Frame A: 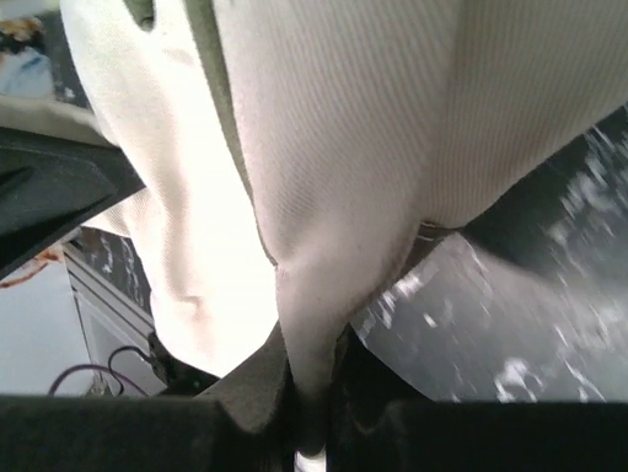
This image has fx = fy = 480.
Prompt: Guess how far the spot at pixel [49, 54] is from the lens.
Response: 511 millimetres

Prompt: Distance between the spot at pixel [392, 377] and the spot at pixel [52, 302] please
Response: 735 millimetres

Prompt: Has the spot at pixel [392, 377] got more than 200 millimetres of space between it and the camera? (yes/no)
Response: No

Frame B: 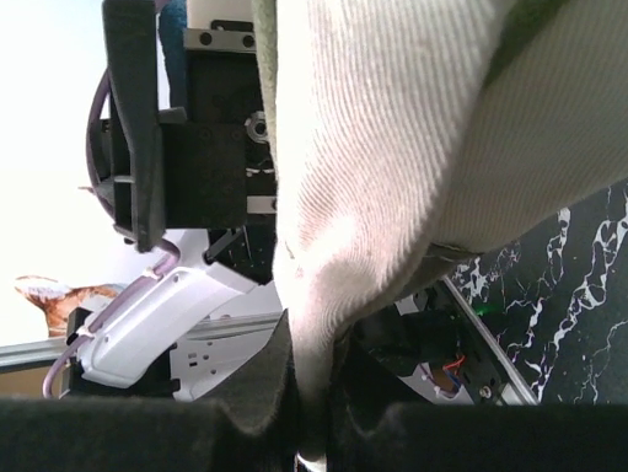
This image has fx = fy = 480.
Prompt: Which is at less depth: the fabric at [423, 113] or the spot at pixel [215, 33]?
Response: The fabric at [423, 113]

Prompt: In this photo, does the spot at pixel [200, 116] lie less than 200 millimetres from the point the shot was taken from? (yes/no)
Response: No

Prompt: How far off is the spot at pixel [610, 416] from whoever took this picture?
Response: 32 millimetres

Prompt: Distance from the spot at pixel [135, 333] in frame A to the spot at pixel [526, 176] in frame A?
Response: 530 millimetres

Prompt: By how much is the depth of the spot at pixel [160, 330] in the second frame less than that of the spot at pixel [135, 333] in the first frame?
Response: 200 millimetres

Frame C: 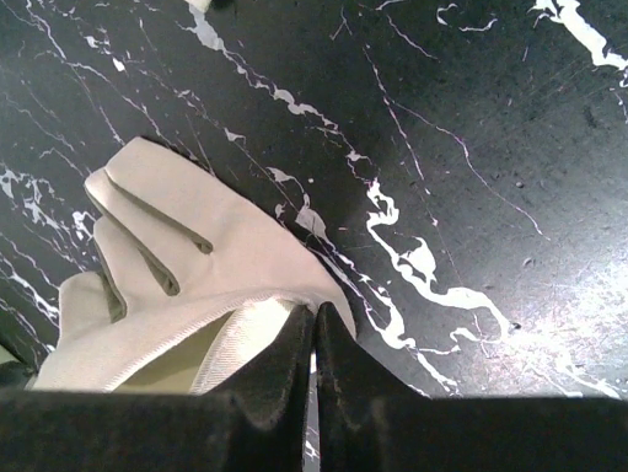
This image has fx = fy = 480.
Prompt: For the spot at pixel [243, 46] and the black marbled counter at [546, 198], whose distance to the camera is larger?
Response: The spot at pixel [243, 46]

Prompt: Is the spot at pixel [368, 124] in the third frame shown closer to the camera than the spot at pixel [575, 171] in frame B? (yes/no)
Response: No

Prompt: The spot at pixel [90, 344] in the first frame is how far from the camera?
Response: 758 millimetres

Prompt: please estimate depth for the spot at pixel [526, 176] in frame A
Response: 225 millimetres

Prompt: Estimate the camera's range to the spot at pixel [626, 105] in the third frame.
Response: 170 millimetres

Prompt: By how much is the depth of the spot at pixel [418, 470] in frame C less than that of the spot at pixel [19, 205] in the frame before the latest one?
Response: 653 millimetres

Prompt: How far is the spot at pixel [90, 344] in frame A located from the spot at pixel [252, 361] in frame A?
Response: 760 millimetres

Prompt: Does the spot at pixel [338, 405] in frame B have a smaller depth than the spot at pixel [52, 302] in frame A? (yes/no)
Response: Yes

